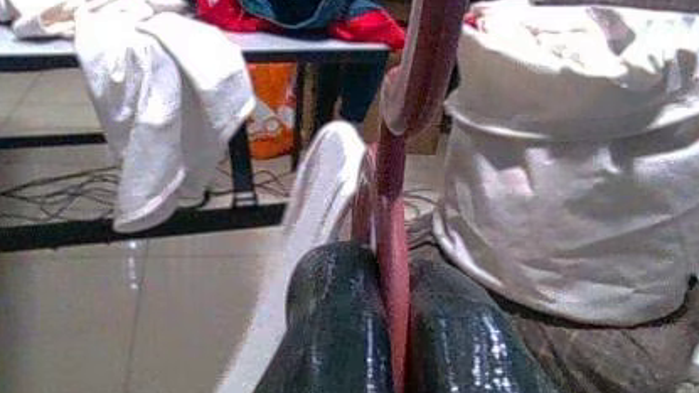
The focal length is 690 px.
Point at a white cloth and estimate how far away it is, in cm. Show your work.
Location: (167, 78)
Edges: (153, 18), (192, 199)
Apparent span = sqrt((192 - 153)**2 + (199 - 18)**2) = 185 px
True span ~ 19.5 cm
Distance = focal length * true span / apparent span = 690 * 19.5 / 185 = 72.7 cm
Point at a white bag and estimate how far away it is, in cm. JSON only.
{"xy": [598, 142], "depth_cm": 75.6}
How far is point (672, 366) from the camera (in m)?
0.793
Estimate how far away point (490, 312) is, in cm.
7.4
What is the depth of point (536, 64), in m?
0.756
